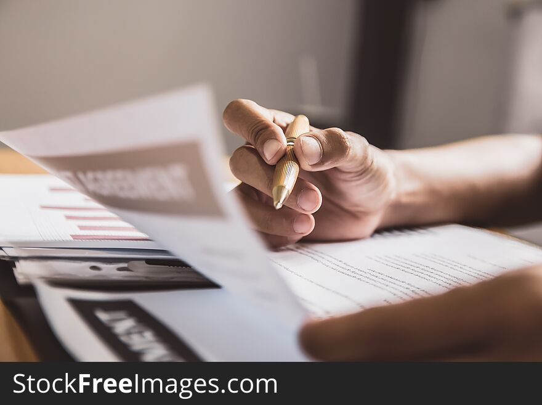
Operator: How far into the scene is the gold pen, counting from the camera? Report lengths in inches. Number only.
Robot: 27.0
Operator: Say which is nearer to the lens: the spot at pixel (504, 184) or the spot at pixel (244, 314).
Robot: spot at pixel (244, 314)
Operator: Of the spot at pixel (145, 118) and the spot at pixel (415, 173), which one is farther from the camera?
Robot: spot at pixel (415, 173)
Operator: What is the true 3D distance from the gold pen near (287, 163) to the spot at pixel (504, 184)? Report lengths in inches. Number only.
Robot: 15.2
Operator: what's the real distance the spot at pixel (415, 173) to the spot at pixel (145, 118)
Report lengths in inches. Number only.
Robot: 18.9
